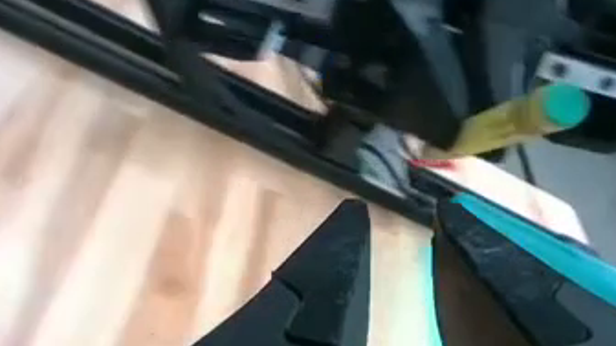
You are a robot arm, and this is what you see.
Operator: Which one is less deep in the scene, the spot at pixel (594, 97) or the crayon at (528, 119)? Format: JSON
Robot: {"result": "crayon at (528, 119)"}
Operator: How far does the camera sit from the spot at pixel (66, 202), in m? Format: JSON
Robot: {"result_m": 0.422}
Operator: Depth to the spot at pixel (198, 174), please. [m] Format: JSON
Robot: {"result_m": 0.504}
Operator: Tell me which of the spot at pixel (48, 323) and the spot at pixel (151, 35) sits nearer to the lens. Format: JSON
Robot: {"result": "spot at pixel (48, 323)"}
